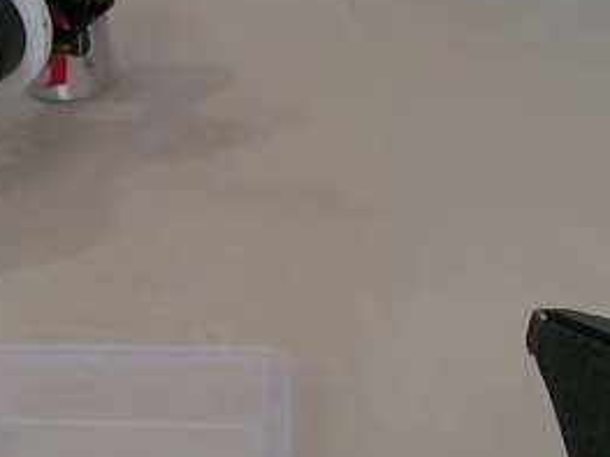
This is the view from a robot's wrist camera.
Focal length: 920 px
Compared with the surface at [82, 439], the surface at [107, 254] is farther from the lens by 0.094 m.
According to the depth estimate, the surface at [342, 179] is 0.431 m from the camera.
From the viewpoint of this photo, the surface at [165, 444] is 0.277 m away.
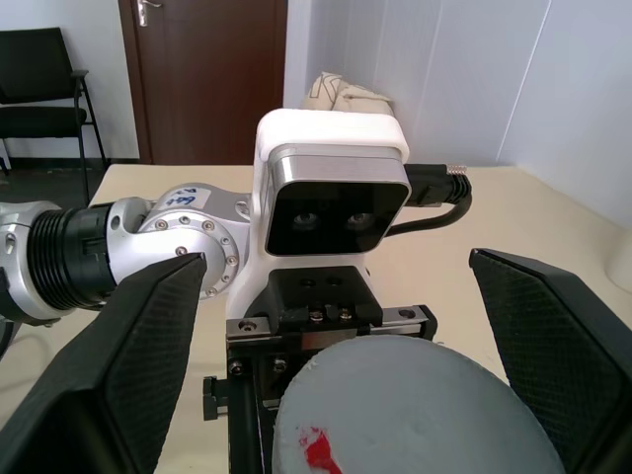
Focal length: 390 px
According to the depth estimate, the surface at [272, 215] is 0.121 m from the camera.
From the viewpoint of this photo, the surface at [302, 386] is 0.075 m away.
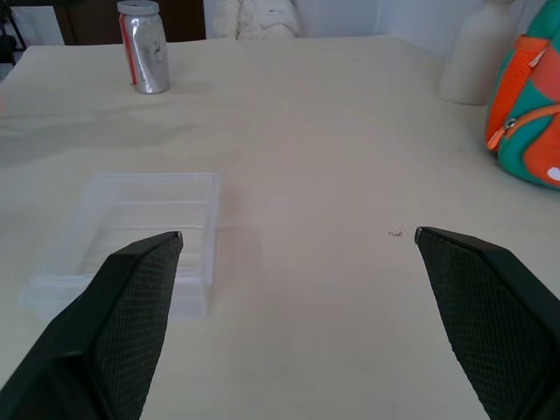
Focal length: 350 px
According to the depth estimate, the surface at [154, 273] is 0.080 m from the camera.
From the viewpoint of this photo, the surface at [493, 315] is 0.068 m away.
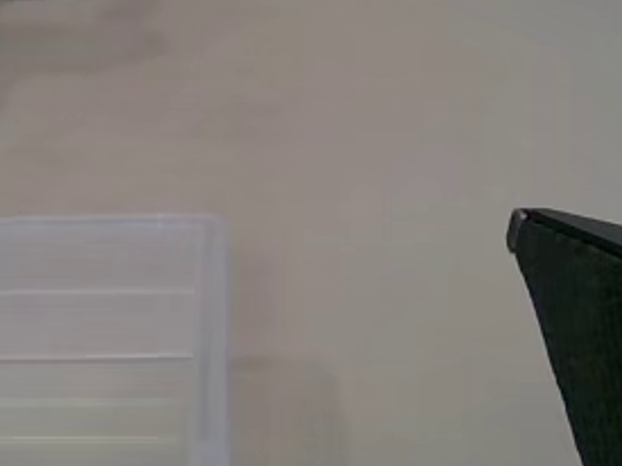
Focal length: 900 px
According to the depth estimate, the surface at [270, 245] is 0.311 m from the camera.
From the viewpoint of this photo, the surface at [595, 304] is 0.093 m away.
